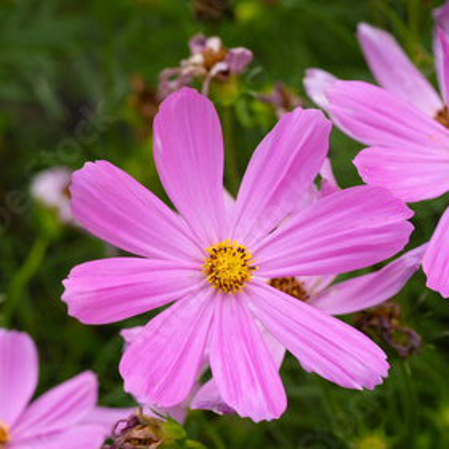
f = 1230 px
What's the grasp width for the pink cosmos flower seen at (230, 260), in cm? Format: JSON
=> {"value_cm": 7.3}
Can you measure the flower center disc seen at (228, 266) to the cosmos flower petal seen at (337, 234), in cm? Format: JSON
=> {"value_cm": 2.6}
From the pink cosmos flower seen at (230, 260), how far is the flower bud seen at (148, 440), in cm? Format: JSON
=> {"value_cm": 4.5}
Width across the cosmos flower petal seen at (337, 234), please. In cm, please. Format: JSON
=> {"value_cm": 1.7}
